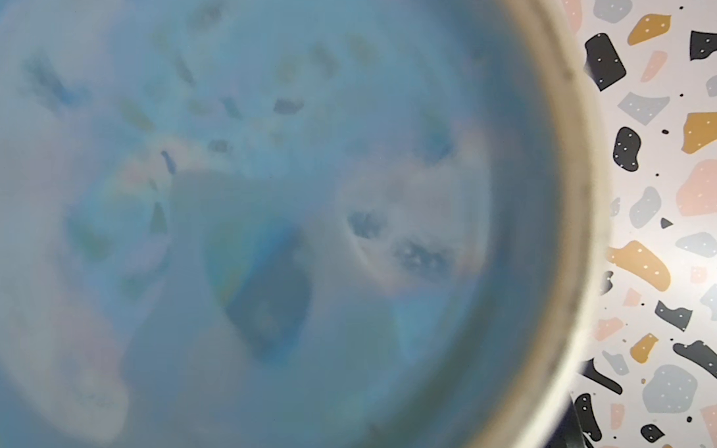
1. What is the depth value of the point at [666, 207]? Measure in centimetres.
61.9 centimeters
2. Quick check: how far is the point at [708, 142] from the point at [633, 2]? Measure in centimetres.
16.9 centimeters
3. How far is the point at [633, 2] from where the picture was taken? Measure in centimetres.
57.5 centimeters
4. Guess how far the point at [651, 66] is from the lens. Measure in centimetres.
58.8 centimeters
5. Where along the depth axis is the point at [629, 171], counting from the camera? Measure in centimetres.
61.3 centimeters
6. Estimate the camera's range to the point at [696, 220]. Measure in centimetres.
62.0 centimeters
